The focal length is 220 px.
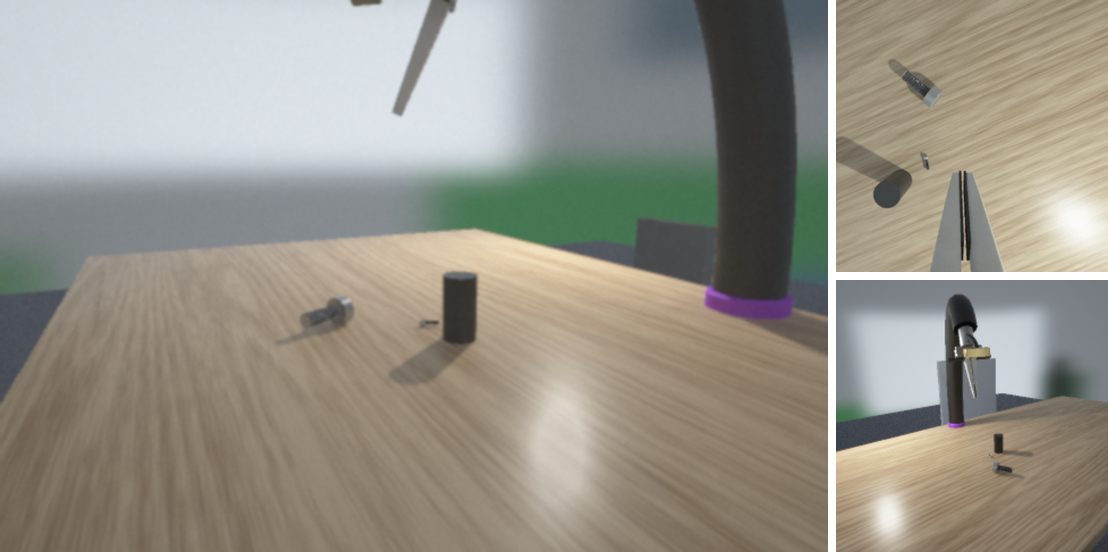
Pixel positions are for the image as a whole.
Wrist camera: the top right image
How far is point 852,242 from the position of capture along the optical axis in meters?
0.344

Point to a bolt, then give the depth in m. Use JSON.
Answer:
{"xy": [926, 162], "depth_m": 0.333}

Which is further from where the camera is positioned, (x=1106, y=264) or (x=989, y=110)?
(x=1106, y=264)

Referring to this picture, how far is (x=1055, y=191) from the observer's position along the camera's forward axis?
35.1 cm

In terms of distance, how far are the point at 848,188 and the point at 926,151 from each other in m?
0.138

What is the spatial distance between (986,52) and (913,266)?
0.350 metres

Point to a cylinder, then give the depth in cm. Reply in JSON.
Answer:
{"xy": [892, 188], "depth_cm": 27.4}

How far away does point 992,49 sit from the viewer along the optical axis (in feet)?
1.084

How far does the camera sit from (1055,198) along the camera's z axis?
351 mm

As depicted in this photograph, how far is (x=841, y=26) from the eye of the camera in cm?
31.9

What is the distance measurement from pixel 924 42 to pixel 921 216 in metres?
0.264

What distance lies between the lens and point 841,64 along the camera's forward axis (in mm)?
323

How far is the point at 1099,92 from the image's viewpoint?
0.342m

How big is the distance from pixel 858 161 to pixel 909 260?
6.95 inches

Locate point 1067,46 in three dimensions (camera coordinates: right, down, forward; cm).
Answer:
(13.7, -12.9, 33.5)

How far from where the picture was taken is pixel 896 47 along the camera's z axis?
324mm

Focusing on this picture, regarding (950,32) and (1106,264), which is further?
(1106,264)

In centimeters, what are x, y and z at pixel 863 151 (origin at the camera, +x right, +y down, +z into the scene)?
(-16.7, 2.3, 33.4)
